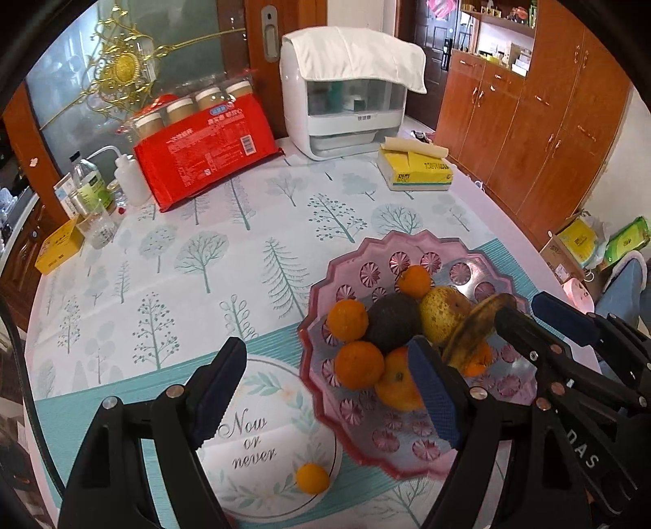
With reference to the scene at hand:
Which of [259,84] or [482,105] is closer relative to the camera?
[259,84]

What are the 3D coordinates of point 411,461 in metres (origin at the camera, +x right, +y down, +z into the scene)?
(0.076, 0.159, 0.162)

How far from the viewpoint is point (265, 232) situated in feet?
1.275

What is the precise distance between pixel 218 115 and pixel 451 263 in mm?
482

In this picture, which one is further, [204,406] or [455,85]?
[455,85]

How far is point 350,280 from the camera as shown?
0.276 metres

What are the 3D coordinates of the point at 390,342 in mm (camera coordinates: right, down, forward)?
(66, 66, 236)

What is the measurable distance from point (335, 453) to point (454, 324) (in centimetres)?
18.5

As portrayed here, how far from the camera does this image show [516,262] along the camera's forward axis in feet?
1.164

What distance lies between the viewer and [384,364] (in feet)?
0.718

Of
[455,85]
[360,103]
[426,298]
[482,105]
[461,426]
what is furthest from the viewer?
[455,85]

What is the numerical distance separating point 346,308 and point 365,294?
6.3cm

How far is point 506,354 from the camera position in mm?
230

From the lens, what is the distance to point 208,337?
0.945 feet

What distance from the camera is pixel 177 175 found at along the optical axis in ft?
1.281

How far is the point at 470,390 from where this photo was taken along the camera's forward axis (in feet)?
0.230

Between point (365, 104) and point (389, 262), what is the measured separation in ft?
1.177

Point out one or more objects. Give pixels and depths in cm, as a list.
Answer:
- white appliance (346,106): 41.5 cm
- yellow pear (442,309): 24.3 cm
- red snack pack (208,151): 40.4 cm
- browned banana (474,330): 20.5 cm
- yellow tissue pack (419,171): 41.4 cm
- white round mat (261,448): 21.6 cm
